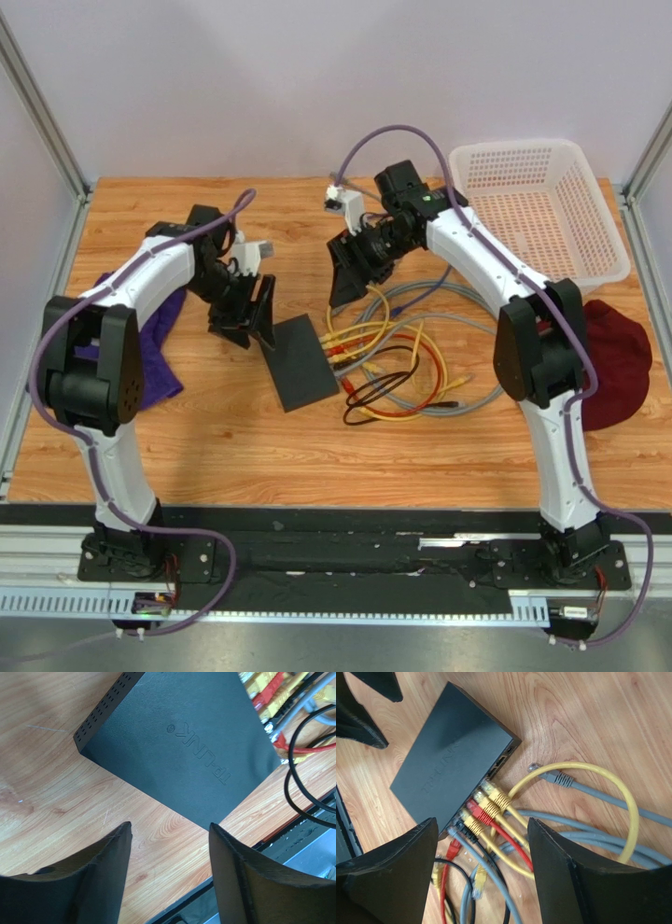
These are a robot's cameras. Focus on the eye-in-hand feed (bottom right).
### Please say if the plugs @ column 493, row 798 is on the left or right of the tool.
right

